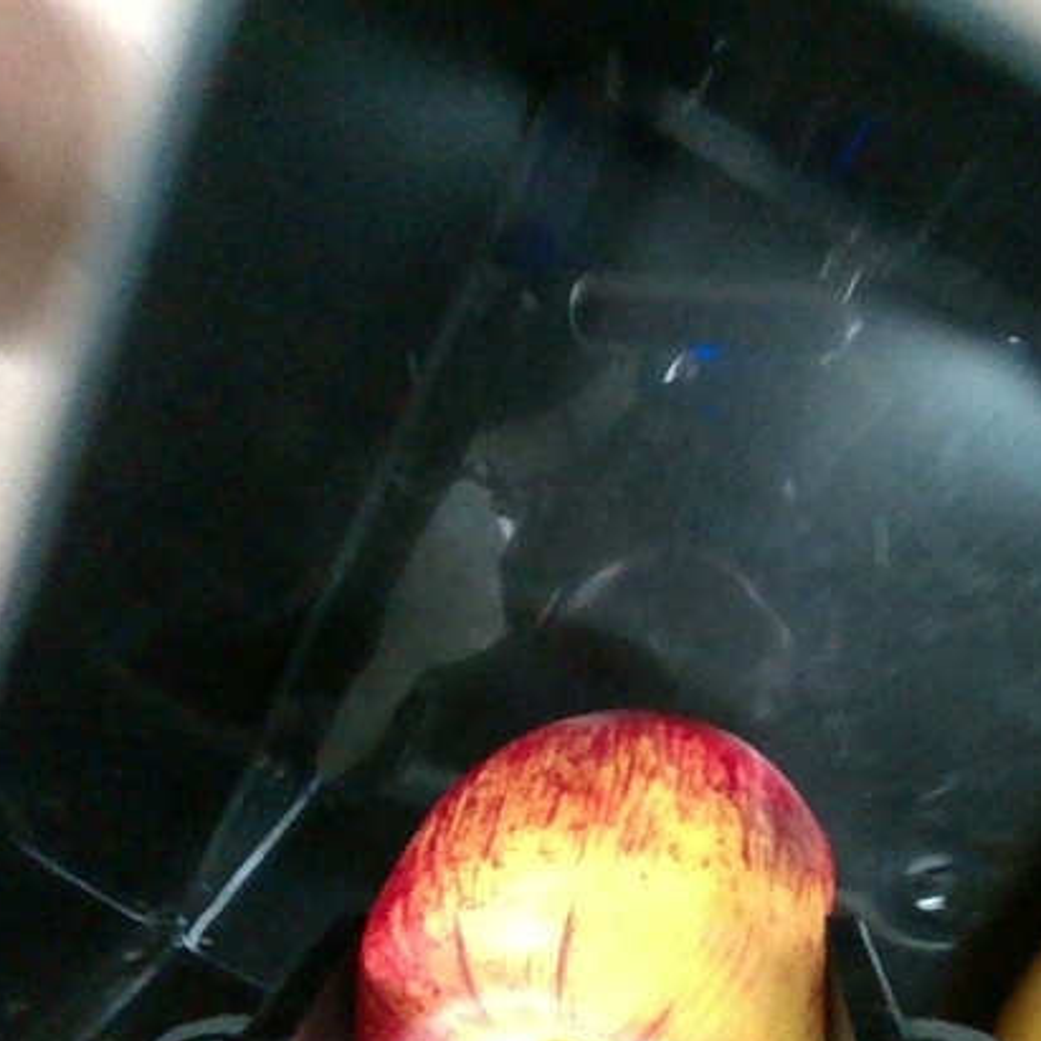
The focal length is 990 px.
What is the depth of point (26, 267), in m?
0.194
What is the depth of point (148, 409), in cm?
11.3
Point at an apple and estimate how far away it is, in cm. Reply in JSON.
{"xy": [588, 989], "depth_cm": 11.8}
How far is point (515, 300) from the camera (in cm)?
19.0
